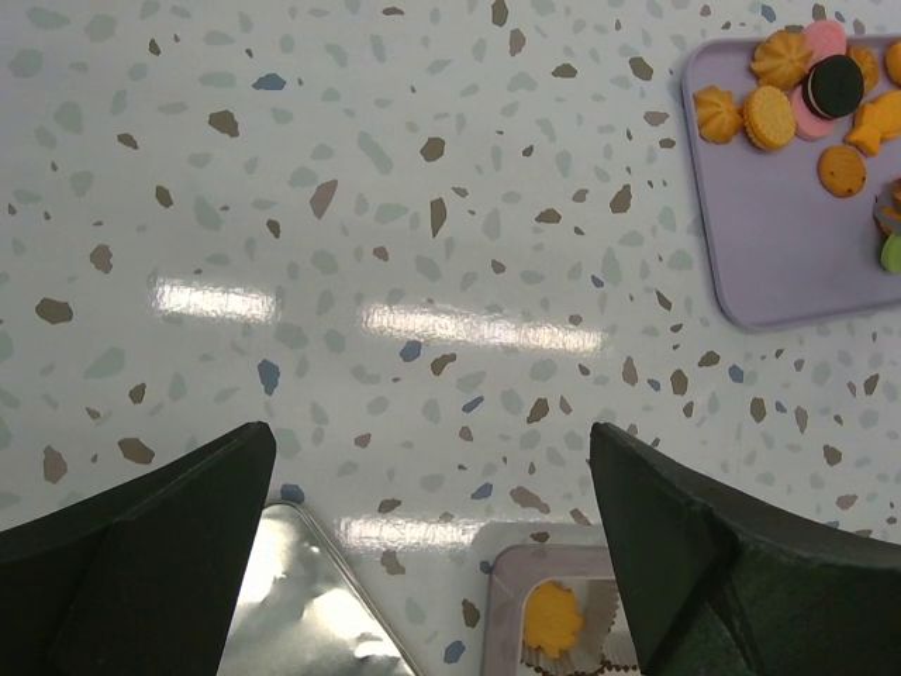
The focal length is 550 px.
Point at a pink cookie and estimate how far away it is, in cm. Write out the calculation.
Position in the image: (811, 127)
Opposite edges: (791, 104), (824, 136)
Apparent size = sqrt((824 - 791)^2 + (136 - 104)^2) = 46 px
Real size ≈ 3.7 cm
Distance = focal length * real size / apparent size = 550 * 3.7 / 46 = 44.2 cm
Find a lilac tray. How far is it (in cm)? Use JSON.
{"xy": [793, 247], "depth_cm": 42.5}
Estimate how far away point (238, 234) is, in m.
0.33
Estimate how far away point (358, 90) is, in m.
0.35
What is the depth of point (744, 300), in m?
0.41
